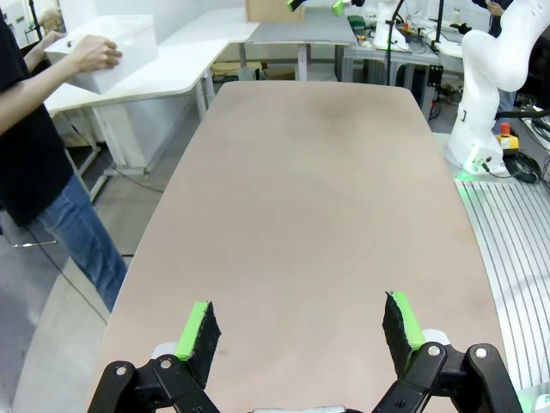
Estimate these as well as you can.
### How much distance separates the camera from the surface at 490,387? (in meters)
That's 0.064 meters.

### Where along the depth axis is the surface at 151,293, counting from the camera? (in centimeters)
Estimated at 45.0 centimeters.

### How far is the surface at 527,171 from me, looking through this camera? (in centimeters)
Roughly 79.4 centimeters from the viewpoint.

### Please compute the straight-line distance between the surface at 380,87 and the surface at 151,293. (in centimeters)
They're about 86.2 centimeters apart.

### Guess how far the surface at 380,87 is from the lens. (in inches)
It's roughly 35.2 inches from the lens.

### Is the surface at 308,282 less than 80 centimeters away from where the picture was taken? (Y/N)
Y

